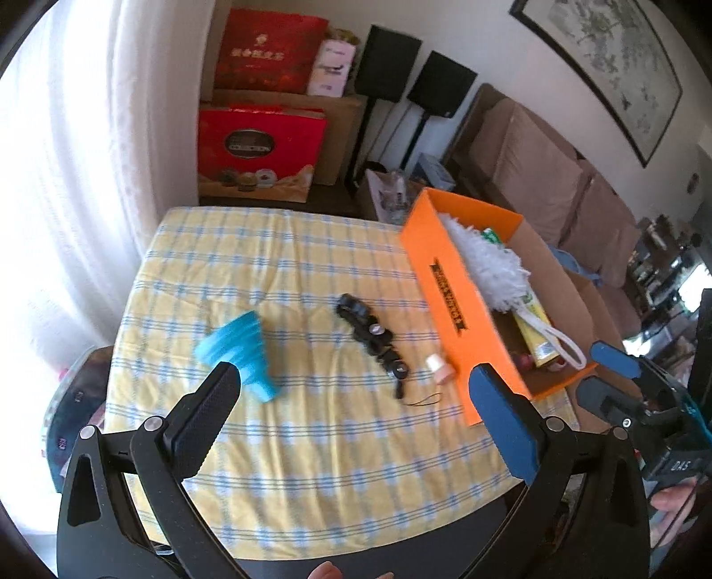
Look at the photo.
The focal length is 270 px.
<question>Along the viewing direction, how far away is the spot at <426, 345> in cm?</question>
<answer>30.0 centimeters</answer>
<question>Given the spot at <500, 177> and the spot at <180, 86>, return the one farther from the camera.</question>
<answer>the spot at <500, 177></answer>
<question>From where this photo was taken, how far away is the spot at <301, 287> in cm?</question>
<answer>29.9 centimeters</answer>
<question>Quick one: depth of the spot at <257, 129> in cm?</question>
<answer>48.4 centimeters</answer>
<question>Estimate the true distance between the spot at <257, 129> and the spot at <426, 345>. In cm, please.</question>
<answer>52.2 centimeters</answer>
